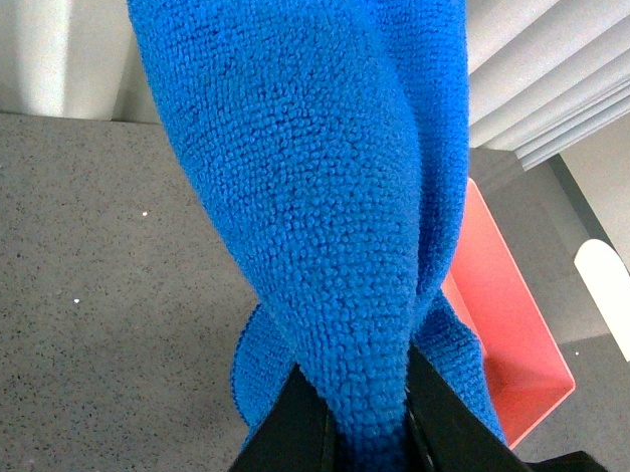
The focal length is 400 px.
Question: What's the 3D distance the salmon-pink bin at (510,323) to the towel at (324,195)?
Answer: distance from the salmon-pink bin at (510,323) to the towel at (324,195) is roughly 57 cm

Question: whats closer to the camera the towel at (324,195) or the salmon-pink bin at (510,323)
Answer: Of the towel at (324,195) and the salmon-pink bin at (510,323), the lower depth value goes to the towel.

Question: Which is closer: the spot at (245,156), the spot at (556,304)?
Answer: Of the spot at (556,304) and the spot at (245,156), the one nearer the lens is the spot at (245,156).

